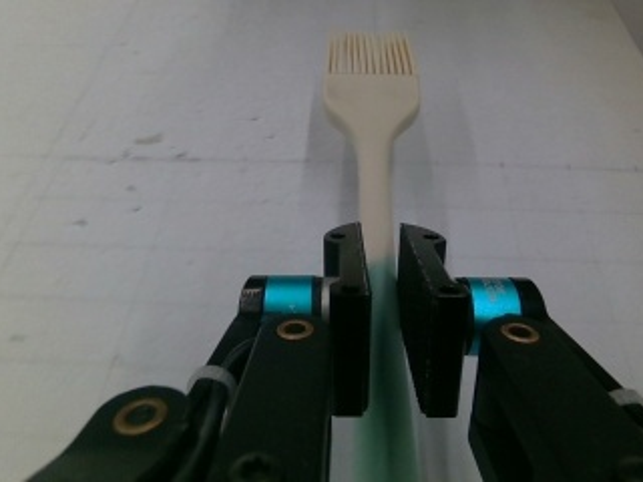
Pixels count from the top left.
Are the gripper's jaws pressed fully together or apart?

apart, with a gap between

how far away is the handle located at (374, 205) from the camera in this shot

112 millimetres.

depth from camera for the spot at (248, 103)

186 millimetres.

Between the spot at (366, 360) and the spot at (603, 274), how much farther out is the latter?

55 millimetres.

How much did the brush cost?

The photo can't show what the brush cost.

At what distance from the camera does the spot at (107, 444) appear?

51 millimetres.

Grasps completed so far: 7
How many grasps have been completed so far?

7 grasps

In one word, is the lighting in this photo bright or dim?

dim

